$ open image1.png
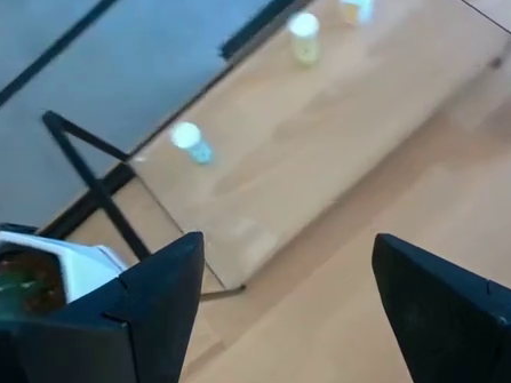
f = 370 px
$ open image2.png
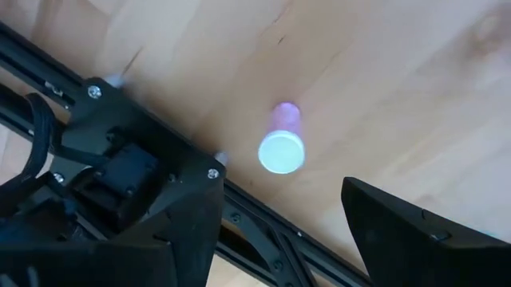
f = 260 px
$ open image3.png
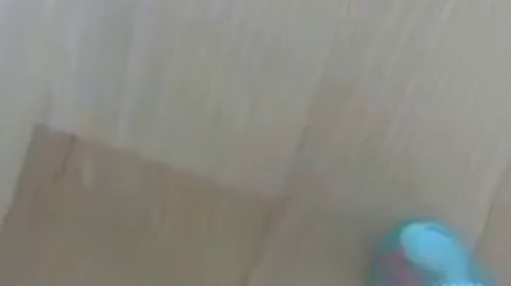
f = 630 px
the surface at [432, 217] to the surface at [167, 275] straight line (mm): 59
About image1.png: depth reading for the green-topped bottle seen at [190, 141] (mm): 365
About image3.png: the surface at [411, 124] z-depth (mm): 135
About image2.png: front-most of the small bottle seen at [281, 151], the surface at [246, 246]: small bottle seen at [281, 151]
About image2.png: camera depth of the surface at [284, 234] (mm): 243
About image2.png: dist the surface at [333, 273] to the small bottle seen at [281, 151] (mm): 180
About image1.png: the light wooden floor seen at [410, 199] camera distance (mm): 413
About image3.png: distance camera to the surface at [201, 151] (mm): 132
